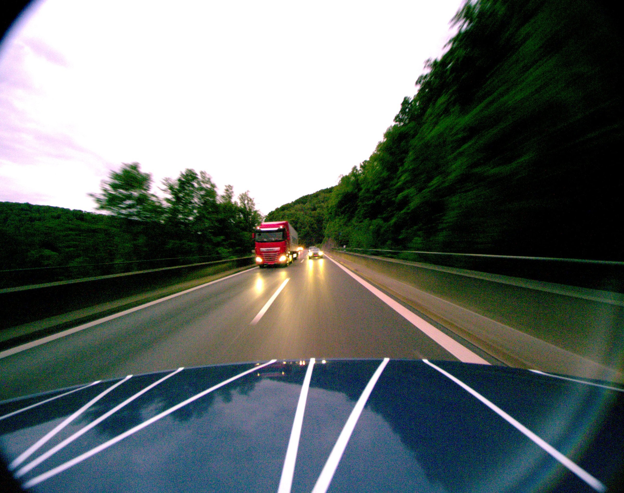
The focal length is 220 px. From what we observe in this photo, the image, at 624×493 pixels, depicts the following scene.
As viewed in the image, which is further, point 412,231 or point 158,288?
point 412,231

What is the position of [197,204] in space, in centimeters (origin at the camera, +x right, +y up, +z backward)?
(-2307, 871, -4359)

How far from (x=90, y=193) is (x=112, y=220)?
5036 mm

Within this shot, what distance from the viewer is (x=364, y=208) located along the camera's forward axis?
44.5m

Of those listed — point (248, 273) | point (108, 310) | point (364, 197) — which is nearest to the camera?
point (108, 310)

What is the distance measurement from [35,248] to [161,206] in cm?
2110

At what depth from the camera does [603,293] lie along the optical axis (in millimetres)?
5129

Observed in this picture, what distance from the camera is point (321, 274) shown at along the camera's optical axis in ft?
42.6

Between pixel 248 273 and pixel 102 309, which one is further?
pixel 248 273

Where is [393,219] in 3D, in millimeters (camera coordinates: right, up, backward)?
(12458, 4636, -34184)

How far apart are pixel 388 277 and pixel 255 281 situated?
648cm

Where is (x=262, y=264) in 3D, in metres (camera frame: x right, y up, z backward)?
(-4.03, -1.23, -17.34)

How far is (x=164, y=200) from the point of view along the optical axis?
4494 centimetres

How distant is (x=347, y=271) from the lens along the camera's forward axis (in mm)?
13309

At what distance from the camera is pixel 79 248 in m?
36.5

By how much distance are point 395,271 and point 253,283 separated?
6.38 meters

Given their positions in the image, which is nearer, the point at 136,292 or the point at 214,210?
the point at 136,292

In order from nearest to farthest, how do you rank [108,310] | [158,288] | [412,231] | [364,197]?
[108,310] < [158,288] < [412,231] < [364,197]

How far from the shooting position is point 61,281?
4295 cm

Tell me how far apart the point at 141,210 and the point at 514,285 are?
46847mm

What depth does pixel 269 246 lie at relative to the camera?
56.9 feet

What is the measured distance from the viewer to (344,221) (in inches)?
1899

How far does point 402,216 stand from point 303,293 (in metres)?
25.8
